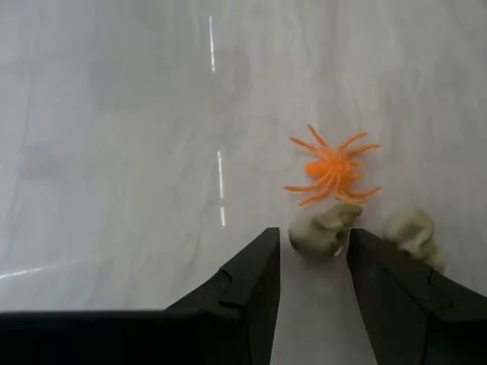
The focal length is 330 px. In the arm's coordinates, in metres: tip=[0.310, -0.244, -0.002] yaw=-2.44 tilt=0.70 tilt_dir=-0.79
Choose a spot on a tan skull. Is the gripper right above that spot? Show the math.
Tan skull: pixel (321, 227)
Spot straight below the gripper: (317, 242)
Error right in the picture ≈ 0.002 m
Error up in the picture ≈ 0.004 m
Picture right, in the arm's axes = (cos(yaw), sin(yaw)) = (cos(-2.44), sin(-2.44)) = (-0.764, -0.645)
Picture up, in the arm's axes = (-sin(yaw), cos(yaw)) = (0.645, -0.764)
Move = error right × picture right + error up × picture up = 0.002 × (-0.764, -0.645) + 0.004 × (0.645, -0.764) = (0.001, -0.004) m
New position = tip + move = (0.310, -0.244) + (0.001, -0.004) = (0.311, -0.248) m
Length of the move = √(0.001² + (-0.004)²) = 0.004 m
Lined up (within 0.02 m)? 0.004 < 0.02, so yes
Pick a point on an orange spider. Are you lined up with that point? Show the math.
Orange spider: pixel (330, 169)
Spot straight below the gripper: (317, 242)
Error right in the picture ≈ 0.005 m
Error up in the picture ≈ 0.025 m
Picture right, in the arm's axes = (cos(yaw), sin(yaw)) = (cos(-2.44), sin(-2.44)) = (-0.764, -0.645)
Picture up, in the arm's axes = (-sin(yaw), cos(yaw)) = (0.645, -0.764)
Move = error right × picture right + error up × picture up = 0.005 × (-0.764, -0.645) + 0.025 × (0.645, -0.764) = (0.012, -0.022) m
New position = tip + move = (0.310, -0.244) + (0.012, -0.022) = (0.322, -0.266) m
Length of the move = √(0.012² + (-0.022)²) = 0.025 m
Lined up (within 0.02 m)? 0.025 ≥ 0.02, so no
